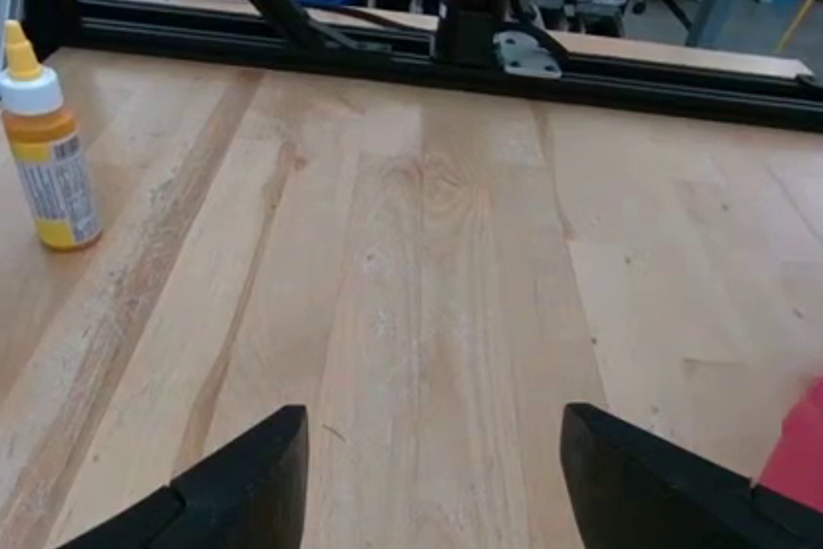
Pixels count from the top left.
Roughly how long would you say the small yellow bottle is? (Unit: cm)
11.7 centimeters
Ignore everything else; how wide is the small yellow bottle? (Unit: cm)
3.4 centimeters
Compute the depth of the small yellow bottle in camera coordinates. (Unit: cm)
31.4 centimeters
